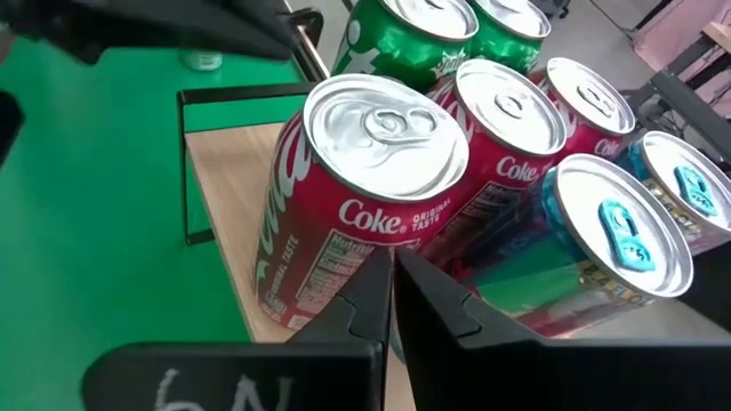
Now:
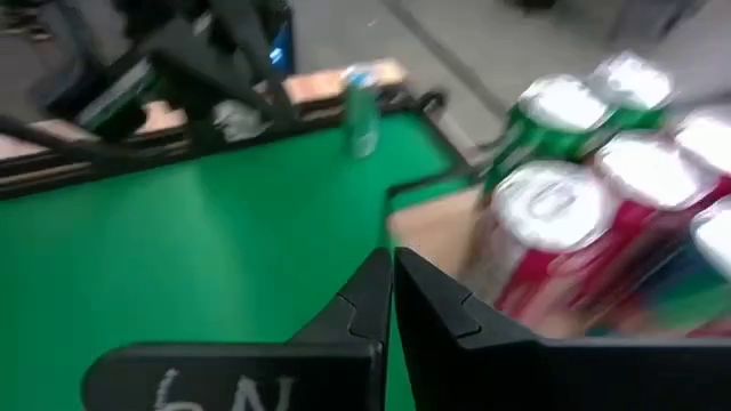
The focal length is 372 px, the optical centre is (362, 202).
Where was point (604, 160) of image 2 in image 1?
[463, 81]
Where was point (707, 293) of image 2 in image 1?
[551, 271]
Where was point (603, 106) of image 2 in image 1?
[475, 19]
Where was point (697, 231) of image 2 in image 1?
[554, 184]
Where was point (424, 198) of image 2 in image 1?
hidden
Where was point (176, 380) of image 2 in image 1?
on the gripper
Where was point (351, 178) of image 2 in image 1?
hidden
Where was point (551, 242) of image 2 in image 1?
[358, 180]
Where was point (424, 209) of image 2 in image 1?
[249, 134]
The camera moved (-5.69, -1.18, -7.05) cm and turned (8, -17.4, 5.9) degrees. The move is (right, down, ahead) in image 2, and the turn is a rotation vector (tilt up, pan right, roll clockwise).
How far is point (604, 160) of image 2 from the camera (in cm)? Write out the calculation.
Match in image 1: (463, 81)
Lens distortion: small
Without the rotation = (463, 81) rotated by (-8, 17.4, -5.9) degrees = (580, 108)
Disparity in y = 108 − 160 = -52 px
Pixels from centre = 108 − 202 = -94 px
Depth = (focal length × move down − pixels from centre × move ahead) / disparity = (372 × (-1.18) − (-94) × (-7.05)) / (-52) = (-438.96 − 662.7) / (-52) = -1101.66 / (-52) = 21.2 cm
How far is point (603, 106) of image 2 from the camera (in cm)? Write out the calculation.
Match in image 1: (475, 19)
Lens distortion: small
Without the rotation = (475, 19) rotated by (-8, 17.4, -5.9) degrees = (583, 42)
Disparity in y = 42 − 106 = -64 px
Pixels from centre = 42 − 202 = -160 px
Depth = (focal length × move down − pixels from centre × move ahead) / disparity = (372 × (-1.18) − (-160) × (-7.05)) / (-64) = (-438.96 − 1128) / (-64) = -1566.96 / (-64) = 24.5 cm
